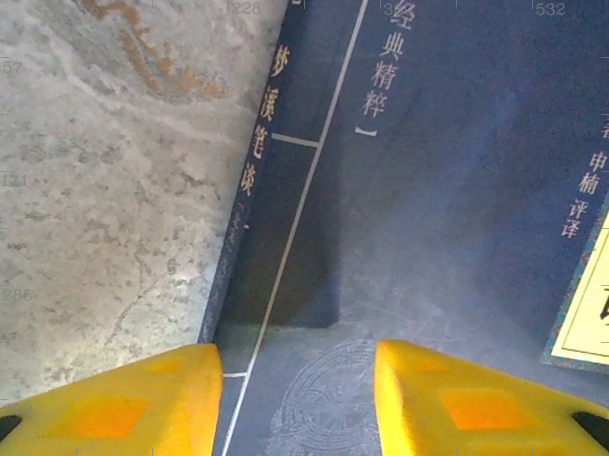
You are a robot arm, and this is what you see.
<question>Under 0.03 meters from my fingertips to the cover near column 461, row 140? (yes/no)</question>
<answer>no</answer>
